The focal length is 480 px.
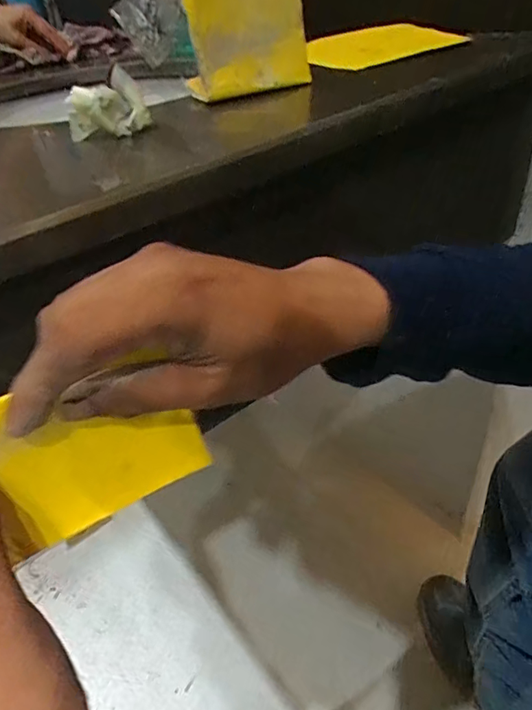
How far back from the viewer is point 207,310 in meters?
0.185

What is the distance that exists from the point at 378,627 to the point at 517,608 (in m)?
0.393

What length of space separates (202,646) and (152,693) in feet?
0.327

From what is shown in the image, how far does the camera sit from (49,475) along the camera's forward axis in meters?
0.213

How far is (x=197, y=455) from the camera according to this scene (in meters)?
0.246

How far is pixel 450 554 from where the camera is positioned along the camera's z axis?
888 millimetres

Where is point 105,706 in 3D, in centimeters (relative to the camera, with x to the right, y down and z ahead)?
(-25.4, 55.2, 76.9)

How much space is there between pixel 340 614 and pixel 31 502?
2.490ft

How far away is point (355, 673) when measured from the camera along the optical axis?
782mm

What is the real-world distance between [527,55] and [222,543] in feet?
2.763

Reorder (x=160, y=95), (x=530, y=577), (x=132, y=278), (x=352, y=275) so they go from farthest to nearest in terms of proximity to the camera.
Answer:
(x=160, y=95)
(x=530, y=577)
(x=352, y=275)
(x=132, y=278)

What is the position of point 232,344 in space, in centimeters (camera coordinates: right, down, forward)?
(-1.4, -0.4, 19.5)

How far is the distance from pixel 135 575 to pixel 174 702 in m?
0.232

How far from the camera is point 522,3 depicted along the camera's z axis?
0.464 metres

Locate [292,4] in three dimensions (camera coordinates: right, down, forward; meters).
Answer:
(0.019, -0.254, 0.345)

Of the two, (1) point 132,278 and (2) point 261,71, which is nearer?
(1) point 132,278

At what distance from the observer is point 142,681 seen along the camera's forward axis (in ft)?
2.600

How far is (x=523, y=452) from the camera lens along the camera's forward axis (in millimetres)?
500

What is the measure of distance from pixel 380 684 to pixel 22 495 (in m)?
0.767

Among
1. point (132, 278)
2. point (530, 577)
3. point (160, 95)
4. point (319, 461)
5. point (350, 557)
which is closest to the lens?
point (132, 278)

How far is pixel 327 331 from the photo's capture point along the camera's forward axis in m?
0.226

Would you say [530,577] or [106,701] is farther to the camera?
[106,701]

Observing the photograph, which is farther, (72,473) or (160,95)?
(160,95)
